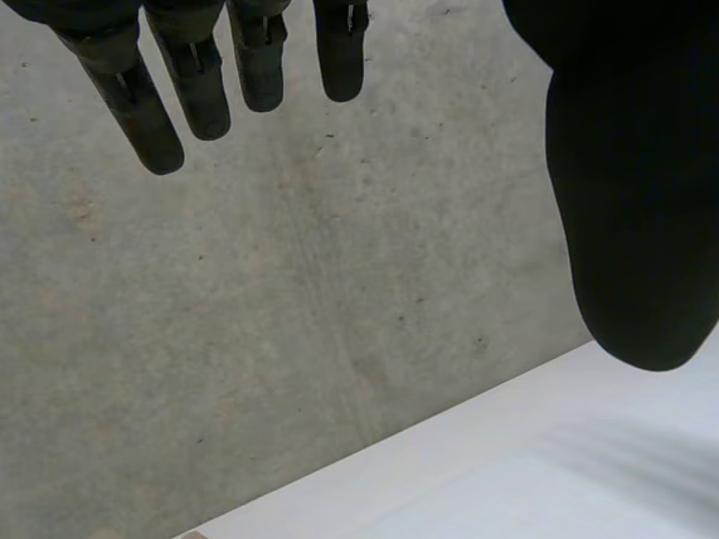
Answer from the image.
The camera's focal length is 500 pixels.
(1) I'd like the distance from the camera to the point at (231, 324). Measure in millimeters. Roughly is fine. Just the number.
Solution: 627
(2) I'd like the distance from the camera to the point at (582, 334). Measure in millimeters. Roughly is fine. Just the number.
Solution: 819
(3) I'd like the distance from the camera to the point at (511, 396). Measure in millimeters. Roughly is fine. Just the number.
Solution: 701
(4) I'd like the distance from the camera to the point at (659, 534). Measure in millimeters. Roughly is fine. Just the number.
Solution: 365
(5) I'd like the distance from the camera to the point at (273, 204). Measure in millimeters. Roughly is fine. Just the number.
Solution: 650
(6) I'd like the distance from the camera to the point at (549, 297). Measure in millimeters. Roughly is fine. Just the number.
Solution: 799
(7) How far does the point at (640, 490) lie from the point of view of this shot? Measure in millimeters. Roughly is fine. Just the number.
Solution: 419
